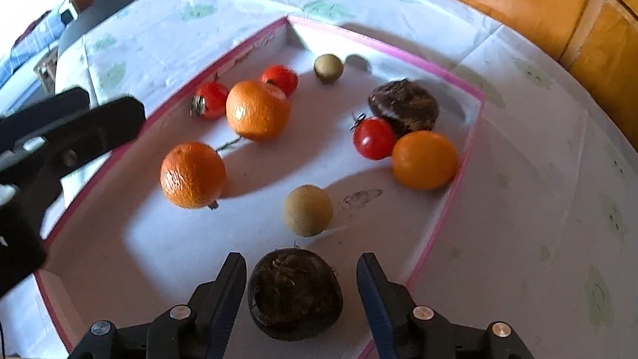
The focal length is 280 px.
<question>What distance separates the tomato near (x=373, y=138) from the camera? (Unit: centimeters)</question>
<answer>Somewhere near 15.6 cm.</answer>
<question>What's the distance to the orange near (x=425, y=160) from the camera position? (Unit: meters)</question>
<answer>About 0.139 m from the camera.</answer>
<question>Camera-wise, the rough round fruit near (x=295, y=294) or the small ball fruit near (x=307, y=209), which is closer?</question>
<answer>The rough round fruit, I think.</answer>
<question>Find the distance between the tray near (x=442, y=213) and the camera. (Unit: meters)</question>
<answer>About 0.125 m.</answer>
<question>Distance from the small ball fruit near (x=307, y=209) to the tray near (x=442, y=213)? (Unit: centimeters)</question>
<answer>Around 6.8 cm.</answer>
